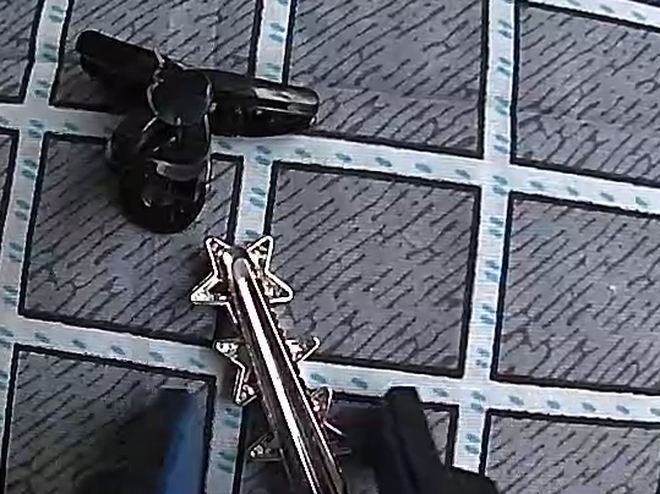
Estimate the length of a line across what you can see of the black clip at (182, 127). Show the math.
Real size ≈ 3.0 cm
Endpoints: (154, 233), (198, 69)
Size in the image = sqrt((198 - 154)^2 + (233 - 69)^2) = 170 px
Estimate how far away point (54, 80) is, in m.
0.14
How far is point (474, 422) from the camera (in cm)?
12.8
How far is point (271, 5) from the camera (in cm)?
13.9
